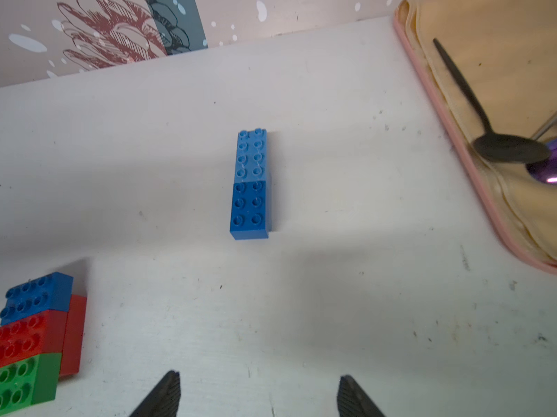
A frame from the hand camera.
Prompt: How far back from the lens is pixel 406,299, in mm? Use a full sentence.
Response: The depth of pixel 406,299 is 189mm.

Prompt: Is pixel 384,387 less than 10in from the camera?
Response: yes

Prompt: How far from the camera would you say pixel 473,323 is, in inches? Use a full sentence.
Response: In camera coordinates, pixel 473,323 has a depth of 7.1in.

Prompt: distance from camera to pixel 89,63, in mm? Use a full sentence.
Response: The range from the camera to pixel 89,63 is 343mm.

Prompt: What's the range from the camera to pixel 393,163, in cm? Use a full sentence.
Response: Relative to the camera, pixel 393,163 sits at a depth of 22.7cm.

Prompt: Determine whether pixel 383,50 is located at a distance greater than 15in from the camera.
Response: no

